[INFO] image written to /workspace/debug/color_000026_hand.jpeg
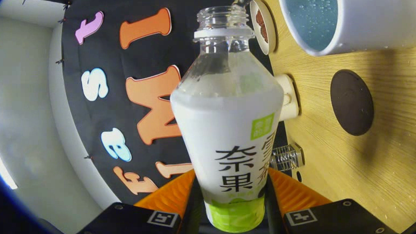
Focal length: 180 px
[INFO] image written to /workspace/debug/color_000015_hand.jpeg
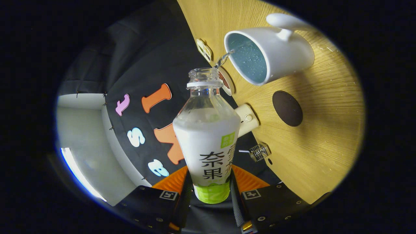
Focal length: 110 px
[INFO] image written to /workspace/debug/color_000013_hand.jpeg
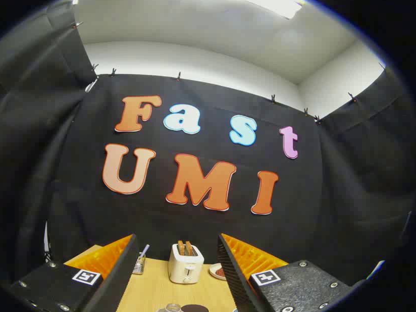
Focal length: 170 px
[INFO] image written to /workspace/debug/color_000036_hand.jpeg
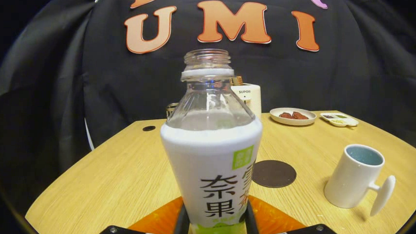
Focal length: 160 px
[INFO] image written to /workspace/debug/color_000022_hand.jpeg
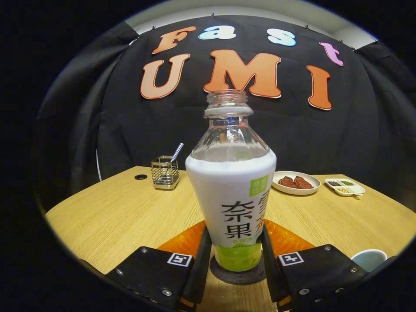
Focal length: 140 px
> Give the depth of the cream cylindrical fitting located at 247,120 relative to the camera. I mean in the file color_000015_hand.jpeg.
15.3 in
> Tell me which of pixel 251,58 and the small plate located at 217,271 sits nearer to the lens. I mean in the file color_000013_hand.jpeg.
the small plate located at 217,271
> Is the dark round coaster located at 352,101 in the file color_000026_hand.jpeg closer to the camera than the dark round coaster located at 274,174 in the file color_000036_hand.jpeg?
yes
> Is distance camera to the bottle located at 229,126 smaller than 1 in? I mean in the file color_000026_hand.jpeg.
no
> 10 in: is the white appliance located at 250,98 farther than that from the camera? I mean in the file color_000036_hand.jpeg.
yes
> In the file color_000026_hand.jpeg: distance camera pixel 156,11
24.7 in
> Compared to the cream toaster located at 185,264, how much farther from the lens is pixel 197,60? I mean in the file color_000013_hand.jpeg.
50.8 in
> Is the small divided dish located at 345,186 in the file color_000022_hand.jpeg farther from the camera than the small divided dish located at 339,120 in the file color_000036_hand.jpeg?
no
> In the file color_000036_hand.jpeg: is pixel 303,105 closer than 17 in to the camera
no
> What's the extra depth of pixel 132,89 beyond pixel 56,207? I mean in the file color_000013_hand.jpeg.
15.2 in
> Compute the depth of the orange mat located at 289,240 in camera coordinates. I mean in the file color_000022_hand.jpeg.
3.1 in
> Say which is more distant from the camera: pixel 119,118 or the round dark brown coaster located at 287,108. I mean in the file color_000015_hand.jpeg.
pixel 119,118
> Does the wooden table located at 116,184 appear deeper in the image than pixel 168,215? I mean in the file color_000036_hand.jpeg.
yes
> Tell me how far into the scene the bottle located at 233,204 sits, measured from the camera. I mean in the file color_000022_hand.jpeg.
3.0 in
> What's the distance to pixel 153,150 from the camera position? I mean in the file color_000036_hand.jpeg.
15.5 in
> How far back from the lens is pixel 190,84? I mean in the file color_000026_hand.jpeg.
3.2 in
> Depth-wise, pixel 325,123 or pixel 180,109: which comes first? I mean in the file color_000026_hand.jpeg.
pixel 180,109
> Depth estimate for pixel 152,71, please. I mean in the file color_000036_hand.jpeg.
27.1 in
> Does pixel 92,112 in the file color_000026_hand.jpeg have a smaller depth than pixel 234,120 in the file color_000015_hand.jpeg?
no
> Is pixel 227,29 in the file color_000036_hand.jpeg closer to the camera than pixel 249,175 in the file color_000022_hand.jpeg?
no
